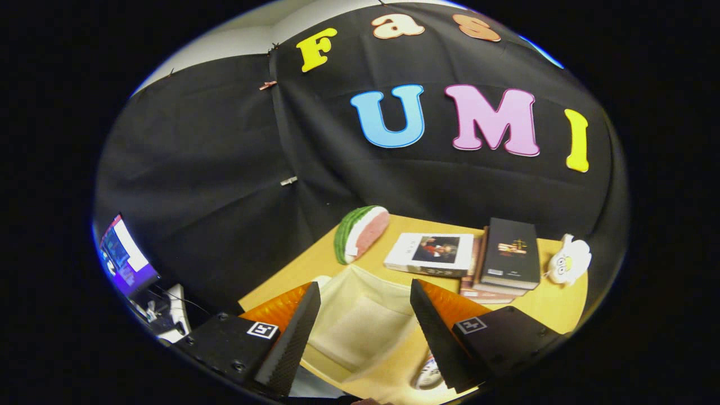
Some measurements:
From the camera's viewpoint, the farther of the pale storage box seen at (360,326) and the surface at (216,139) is the surface at (216,139).
